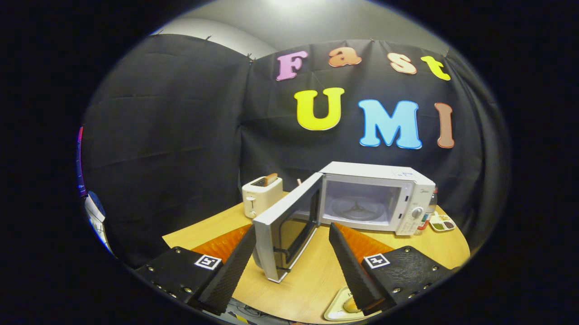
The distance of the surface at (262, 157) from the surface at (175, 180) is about 62.2cm.
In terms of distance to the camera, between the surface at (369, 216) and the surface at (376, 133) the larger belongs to the surface at (376, 133).
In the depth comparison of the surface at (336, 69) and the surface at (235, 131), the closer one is the surface at (336, 69).
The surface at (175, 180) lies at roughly 64.4cm from the camera.
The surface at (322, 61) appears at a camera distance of 75.2cm.
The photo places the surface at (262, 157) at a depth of 103.9cm.
